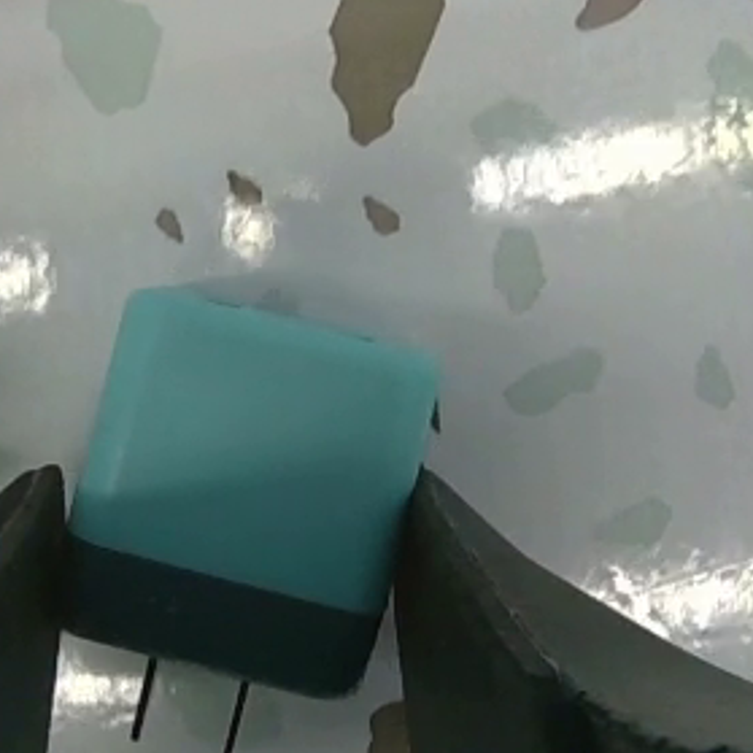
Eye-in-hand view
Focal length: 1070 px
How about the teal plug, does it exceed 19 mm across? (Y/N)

Y.

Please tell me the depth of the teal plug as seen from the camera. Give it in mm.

Roughly 127 mm.

